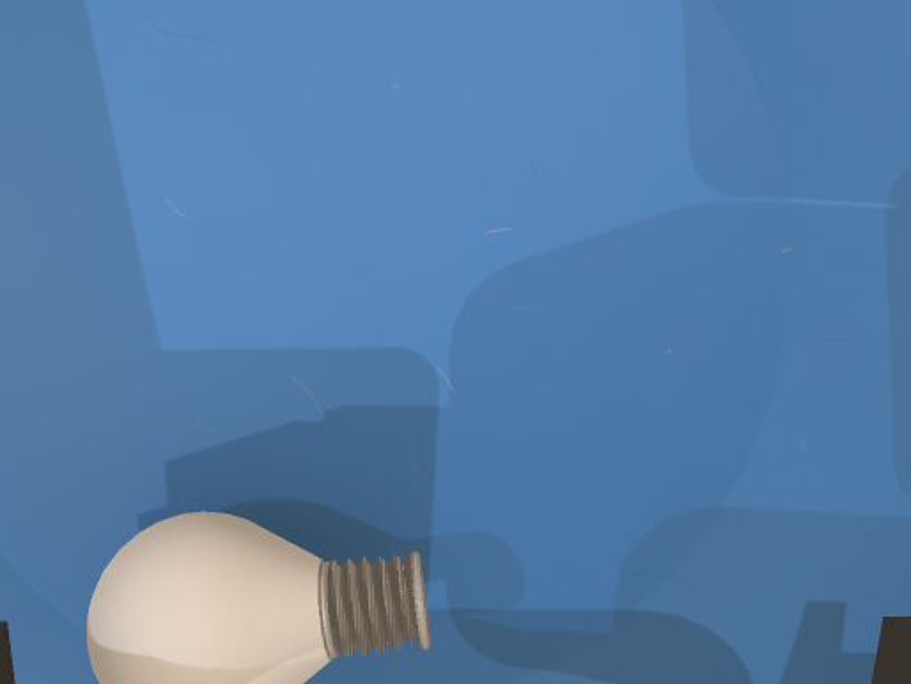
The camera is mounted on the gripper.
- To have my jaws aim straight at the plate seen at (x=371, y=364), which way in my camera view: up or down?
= up
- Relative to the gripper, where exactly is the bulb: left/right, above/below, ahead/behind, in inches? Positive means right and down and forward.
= (-0.9, -0.3, -0.1)
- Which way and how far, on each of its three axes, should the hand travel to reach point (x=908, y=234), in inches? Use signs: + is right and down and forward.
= (+2.1, -1.9, +0.4)
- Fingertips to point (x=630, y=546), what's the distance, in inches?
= 1.3
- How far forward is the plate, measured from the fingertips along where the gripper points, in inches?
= 0.8
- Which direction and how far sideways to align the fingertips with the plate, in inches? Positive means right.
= -0.3
